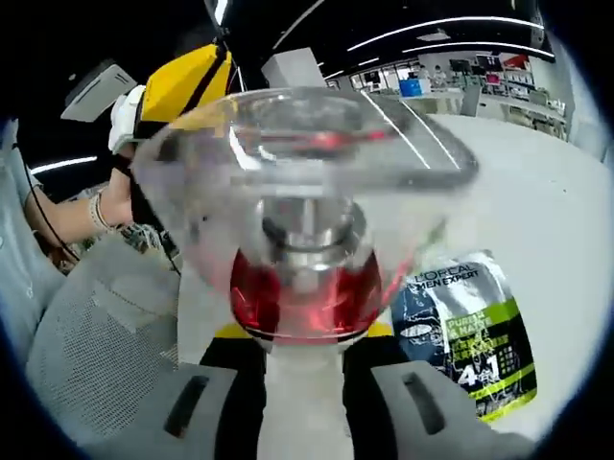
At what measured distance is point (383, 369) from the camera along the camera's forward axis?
5.8 cm

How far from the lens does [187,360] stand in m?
0.167

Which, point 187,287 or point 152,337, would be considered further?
point 187,287

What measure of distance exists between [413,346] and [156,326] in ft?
1.044

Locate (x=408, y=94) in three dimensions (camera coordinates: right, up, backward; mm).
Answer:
(1292, 1693, -1861)

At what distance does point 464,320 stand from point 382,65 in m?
6.423

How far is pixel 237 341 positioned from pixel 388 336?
0.235 feet

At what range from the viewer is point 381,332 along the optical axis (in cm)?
8.7

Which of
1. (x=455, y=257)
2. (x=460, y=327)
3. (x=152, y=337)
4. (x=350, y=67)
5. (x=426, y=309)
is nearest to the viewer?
(x=460, y=327)

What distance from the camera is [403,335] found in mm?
128

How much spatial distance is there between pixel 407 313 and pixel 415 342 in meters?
0.028

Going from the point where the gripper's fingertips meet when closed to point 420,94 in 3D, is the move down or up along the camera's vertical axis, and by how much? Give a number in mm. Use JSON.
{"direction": "up", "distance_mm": 1770}

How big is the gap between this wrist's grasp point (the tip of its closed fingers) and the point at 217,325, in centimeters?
14.9

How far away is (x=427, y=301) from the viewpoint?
0.463 ft

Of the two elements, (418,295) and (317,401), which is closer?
(317,401)

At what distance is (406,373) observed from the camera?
0.176 feet

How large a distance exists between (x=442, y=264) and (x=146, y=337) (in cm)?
37.5

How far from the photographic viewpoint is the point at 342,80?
465.9cm

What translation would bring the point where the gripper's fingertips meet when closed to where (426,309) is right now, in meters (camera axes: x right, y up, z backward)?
(0.090, -0.011, -0.009)

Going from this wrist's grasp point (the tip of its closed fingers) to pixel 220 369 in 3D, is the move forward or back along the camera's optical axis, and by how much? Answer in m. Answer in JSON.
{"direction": "back", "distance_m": 0.070}

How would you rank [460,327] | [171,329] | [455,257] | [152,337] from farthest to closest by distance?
[171,329] > [152,337] > [455,257] > [460,327]

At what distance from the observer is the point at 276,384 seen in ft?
0.425

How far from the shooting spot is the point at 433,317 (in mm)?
127

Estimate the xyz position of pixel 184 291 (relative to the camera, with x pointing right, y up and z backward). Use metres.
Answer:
(-0.198, -0.103, -0.280)

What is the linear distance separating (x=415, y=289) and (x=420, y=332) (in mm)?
43

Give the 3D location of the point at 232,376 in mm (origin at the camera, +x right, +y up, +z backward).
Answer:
(-26, -53, -55)
